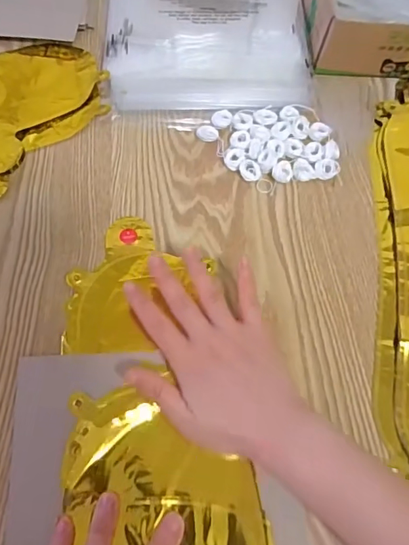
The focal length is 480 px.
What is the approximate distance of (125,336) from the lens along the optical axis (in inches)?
15.08

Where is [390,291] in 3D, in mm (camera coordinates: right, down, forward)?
(152, 12, 425)

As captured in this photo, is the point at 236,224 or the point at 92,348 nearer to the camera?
the point at 92,348

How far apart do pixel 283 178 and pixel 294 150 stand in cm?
3.4

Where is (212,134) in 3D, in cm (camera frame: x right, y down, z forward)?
(0.7, -13.6, 46.0)

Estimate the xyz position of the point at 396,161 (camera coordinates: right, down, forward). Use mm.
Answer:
(184, -109, 479)

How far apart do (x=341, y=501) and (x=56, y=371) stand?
204 mm

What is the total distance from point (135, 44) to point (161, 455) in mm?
399

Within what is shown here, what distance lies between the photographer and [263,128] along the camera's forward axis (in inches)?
18.54

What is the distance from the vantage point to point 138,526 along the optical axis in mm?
339

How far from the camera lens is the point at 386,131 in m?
0.494

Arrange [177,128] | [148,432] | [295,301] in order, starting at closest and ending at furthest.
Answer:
[148,432] → [295,301] → [177,128]

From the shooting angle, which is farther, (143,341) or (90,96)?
(90,96)

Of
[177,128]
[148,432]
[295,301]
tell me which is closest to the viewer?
[148,432]

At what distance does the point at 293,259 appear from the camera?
0.426 meters

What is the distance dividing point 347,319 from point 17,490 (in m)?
0.275

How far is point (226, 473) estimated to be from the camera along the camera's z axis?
14.05 inches

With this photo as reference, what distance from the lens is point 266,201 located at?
0.446 meters

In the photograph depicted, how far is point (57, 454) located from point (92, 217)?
19.0 centimetres

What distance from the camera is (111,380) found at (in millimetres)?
363

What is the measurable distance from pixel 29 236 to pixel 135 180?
11.0 cm

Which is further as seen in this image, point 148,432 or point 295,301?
point 295,301

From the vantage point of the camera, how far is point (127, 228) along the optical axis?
418mm
